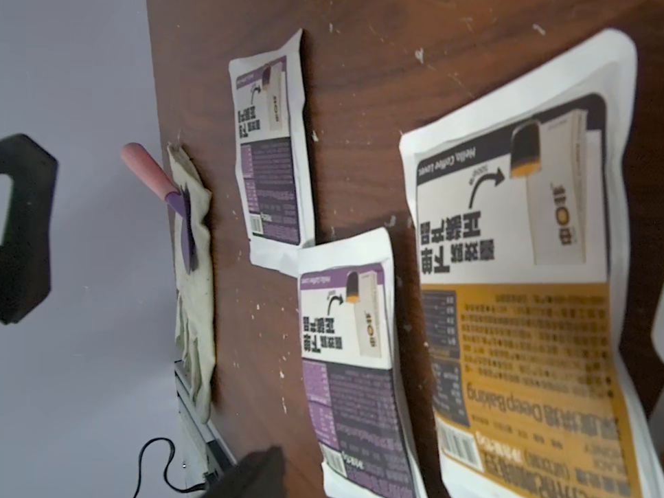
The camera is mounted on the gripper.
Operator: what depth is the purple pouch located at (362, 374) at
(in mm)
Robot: 207 mm.
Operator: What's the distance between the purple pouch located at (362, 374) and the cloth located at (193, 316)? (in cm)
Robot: 37 cm.
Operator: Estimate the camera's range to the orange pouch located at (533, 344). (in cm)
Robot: 11 cm.
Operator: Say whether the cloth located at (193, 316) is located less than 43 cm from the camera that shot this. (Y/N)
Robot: N.
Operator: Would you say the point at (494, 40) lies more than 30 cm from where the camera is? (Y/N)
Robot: N.
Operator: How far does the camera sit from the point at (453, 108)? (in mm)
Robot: 148 mm.
